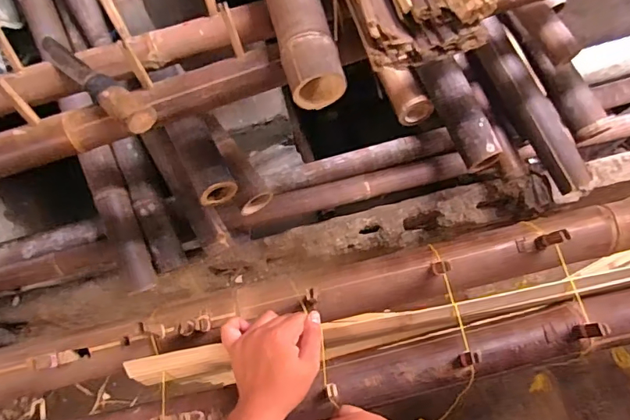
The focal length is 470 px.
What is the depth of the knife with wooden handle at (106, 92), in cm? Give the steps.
Edge pixels: (42, 41), (152, 128)
Real size ≈ 21.1 cm
Size in the image = √((152 - 42)² + (128 - 41)²) = 140 px
Distance from the camera = focal length × real size / size in the image = 470 × 21.1 / 140 = 70.8 cm
